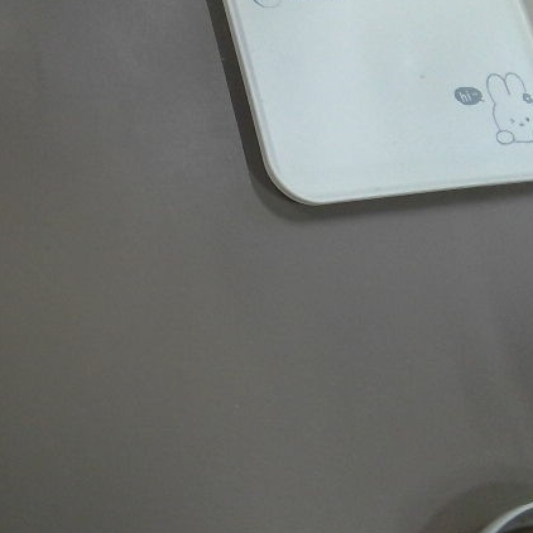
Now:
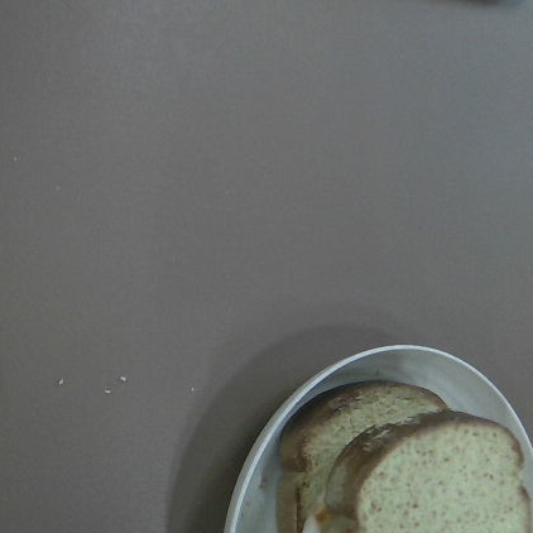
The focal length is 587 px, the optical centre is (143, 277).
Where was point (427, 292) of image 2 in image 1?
out of view
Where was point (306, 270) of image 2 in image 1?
[454, 446]
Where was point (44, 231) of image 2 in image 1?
[267, 458]
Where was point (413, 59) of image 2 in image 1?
[498, 256]
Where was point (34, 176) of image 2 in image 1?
[253, 417]
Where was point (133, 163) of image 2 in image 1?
[316, 391]
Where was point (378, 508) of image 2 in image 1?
out of view
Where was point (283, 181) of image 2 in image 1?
[423, 378]
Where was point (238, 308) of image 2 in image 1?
[411, 488]
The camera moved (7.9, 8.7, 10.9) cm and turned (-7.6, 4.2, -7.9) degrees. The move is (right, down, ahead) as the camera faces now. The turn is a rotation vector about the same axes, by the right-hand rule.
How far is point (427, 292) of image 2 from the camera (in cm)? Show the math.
Match in image 1: out of view, so can't triangulate
Depth ≈ 33.6 cm
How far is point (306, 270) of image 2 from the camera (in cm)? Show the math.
Match in image 1: (454, 446)
Lens distortion: small
Without the rotation = (454, 446) rotated by (7.6, -4.2, 7.9) degrees = (373, 396)
Parallax in y = 396 - 270 = 126 px
Pixels from centre = 396 - 277 = 119 px
Depth = (focal length · move down - pixels from centre · move ahead) / parallax = (587 · 8.7 - 119 · 10.9) / 126 = (5106.9 - 1297.1) / 126 = 3809.8 / 126 = 30.2 cm
